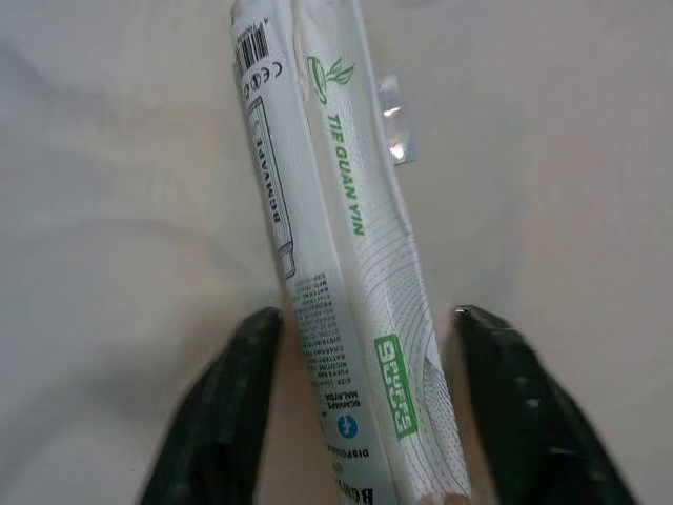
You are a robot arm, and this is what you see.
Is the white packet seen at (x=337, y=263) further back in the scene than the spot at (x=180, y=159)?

nope

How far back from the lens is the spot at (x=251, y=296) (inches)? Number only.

4.3

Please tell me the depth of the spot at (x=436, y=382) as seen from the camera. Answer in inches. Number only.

3.7

